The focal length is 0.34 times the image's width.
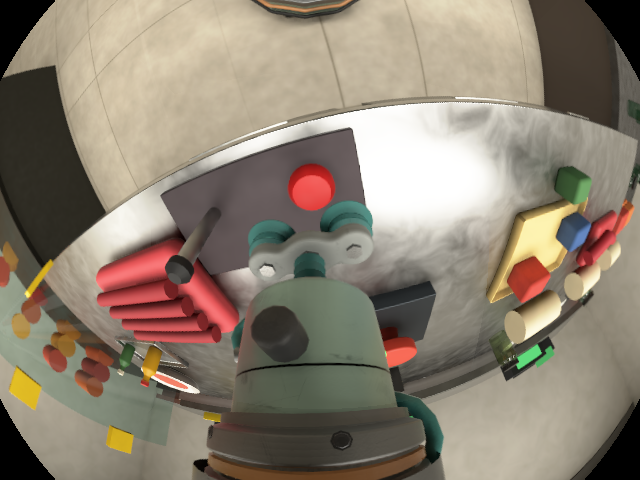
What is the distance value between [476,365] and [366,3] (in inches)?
68.81

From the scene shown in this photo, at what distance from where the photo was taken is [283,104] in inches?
34.25

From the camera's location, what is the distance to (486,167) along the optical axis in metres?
0.20

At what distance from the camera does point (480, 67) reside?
2.264 feet

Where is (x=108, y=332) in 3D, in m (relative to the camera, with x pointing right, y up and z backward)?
(-0.770, -0.337, -0.457)

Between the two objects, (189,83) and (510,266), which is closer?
(510,266)

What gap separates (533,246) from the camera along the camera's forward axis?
0.959 ft

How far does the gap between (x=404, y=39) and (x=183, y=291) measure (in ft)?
4.17

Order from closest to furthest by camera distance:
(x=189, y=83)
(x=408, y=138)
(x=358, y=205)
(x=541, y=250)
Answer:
(x=358, y=205) < (x=408, y=138) < (x=541, y=250) < (x=189, y=83)

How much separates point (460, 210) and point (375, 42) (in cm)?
99.8

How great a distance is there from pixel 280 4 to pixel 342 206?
961 mm

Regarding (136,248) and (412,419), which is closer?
(412,419)

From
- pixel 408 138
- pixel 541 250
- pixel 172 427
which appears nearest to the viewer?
pixel 408 138

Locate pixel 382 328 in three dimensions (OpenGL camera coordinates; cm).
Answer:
(10.8, -15.3, -34.1)

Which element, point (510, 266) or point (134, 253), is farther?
point (510, 266)

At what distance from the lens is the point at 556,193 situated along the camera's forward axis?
0.729ft

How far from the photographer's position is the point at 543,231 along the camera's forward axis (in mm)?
270

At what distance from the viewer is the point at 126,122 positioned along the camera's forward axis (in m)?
0.77

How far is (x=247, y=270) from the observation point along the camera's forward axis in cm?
28.3

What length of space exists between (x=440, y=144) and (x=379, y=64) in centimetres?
93.7

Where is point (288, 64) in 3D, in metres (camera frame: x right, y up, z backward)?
(-0.145, 0.806, -0.751)

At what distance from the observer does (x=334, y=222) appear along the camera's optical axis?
120mm

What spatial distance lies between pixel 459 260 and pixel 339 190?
9.43 inches
